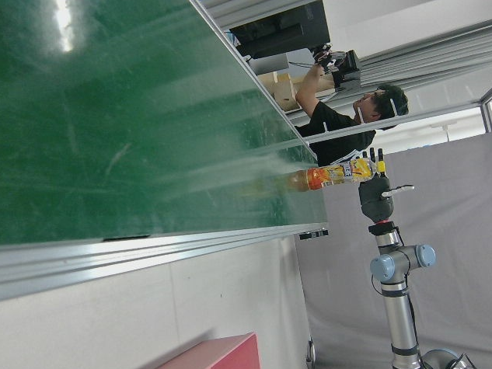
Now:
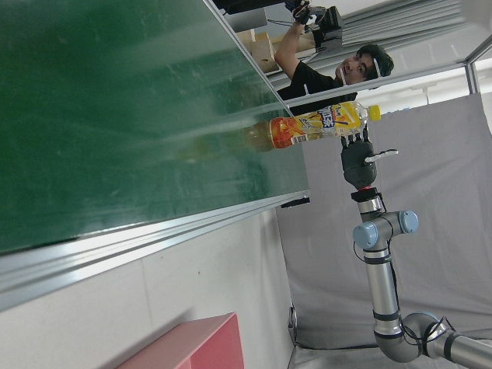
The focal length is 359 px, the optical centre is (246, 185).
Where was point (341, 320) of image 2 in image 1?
[360, 356]
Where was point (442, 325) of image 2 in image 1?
[462, 362]
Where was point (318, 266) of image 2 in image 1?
[336, 300]
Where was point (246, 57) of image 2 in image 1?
[268, 99]
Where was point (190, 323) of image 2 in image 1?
[212, 341]
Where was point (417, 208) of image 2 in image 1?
[436, 244]
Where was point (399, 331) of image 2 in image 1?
[417, 366]
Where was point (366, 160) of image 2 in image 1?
[383, 194]
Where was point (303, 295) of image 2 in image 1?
[322, 329]
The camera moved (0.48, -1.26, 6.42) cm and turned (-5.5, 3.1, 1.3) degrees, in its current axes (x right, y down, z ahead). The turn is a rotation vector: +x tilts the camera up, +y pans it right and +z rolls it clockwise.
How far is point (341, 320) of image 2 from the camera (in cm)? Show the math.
Same point in image 1: (360, 356)
Lens distortion: small
Corrected for the turn = (360, 356) rotated by (5.5, -3.1, -1.3) degrees = (338, 311)
Parallax in y = 311 - 320 = -9 px, too small to triangulate
Depth by eye ~ 158.8 cm
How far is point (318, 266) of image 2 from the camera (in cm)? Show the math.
Same point in image 1: (336, 300)
Lens distortion: small
Corrected for the turn = (336, 300) rotated by (5.5, -3.1, -1.3) degrees = (316, 260)
Parallax in y = 260 - 266 = -6 px, too small to triangulate
Depth by eye ~ 161.6 cm
